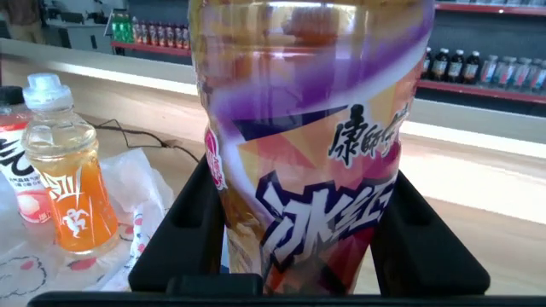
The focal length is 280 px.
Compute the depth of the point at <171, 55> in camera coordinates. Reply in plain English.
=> The point at <171, 55> is at a depth of 2123 millimeters.
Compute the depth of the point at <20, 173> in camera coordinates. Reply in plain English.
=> The point at <20, 173> is at a depth of 333 millimeters.
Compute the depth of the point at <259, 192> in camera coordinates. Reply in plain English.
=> The point at <259, 192> is at a depth of 73 millimeters.
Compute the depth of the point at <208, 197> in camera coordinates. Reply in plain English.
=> The point at <208, 197> is at a depth of 90 millimeters.
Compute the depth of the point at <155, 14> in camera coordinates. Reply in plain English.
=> The point at <155, 14> is at a depth of 2133 millimeters.
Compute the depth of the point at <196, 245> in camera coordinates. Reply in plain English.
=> The point at <196, 245> is at a depth of 72 millimeters.
